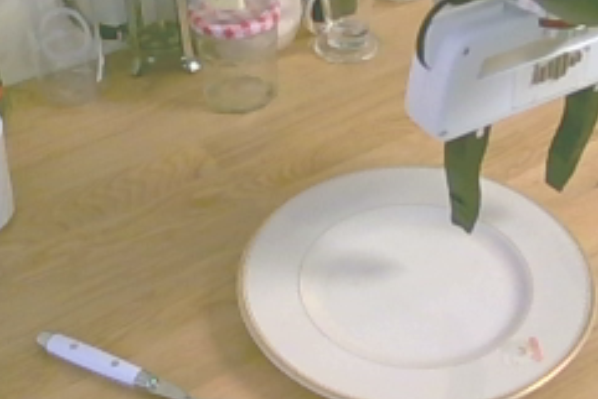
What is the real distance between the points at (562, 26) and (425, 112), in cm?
9.8
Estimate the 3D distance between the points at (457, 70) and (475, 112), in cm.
4.1
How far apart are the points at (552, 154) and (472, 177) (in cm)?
9.9
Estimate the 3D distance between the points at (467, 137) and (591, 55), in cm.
10.0
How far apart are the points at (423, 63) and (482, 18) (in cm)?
4.4
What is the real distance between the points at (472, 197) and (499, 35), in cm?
13.0
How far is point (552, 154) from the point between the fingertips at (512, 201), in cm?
4.7
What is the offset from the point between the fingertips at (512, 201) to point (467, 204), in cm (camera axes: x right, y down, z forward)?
-3.9, 0.0, -4.1
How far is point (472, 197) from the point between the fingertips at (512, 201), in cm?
6.1
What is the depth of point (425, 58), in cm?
57.8
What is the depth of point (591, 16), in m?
0.445
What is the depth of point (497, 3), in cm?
58.5
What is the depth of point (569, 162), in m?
0.706
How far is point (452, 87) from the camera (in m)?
0.581
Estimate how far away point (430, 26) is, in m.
0.565
